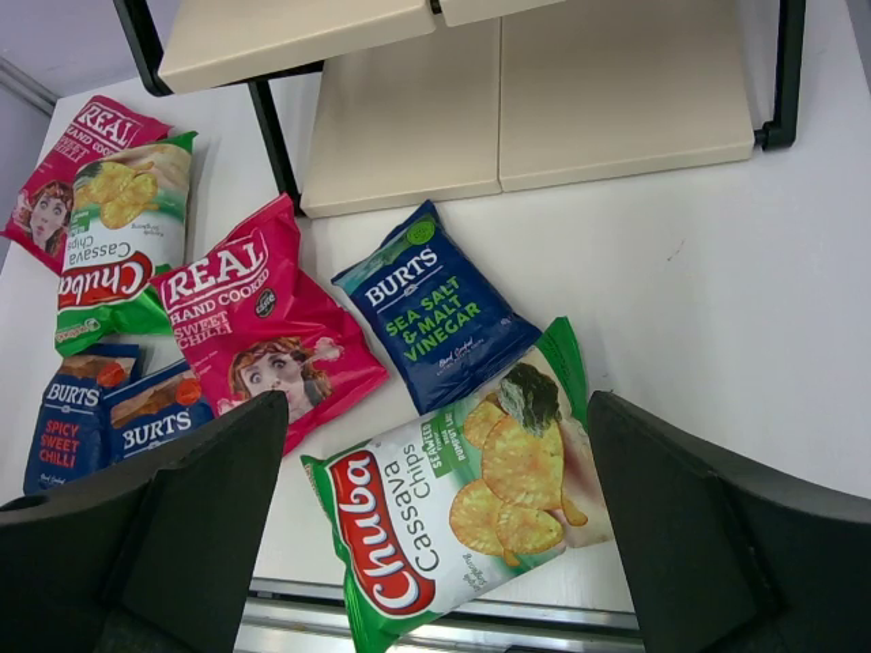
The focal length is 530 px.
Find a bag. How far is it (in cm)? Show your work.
Position in the image: (259, 329)
Opposite edges: (196, 373), (331, 298)
Span in the image = √((331 - 196)² + (373 - 298)²) = 154 px
True span ≈ 15.9 cm
Depth = focal length × true span / span in the image = 530 × 15.9 / 154 = 54.7 cm
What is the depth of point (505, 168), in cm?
53.5
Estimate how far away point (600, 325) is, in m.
0.480
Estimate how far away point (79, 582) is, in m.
0.065
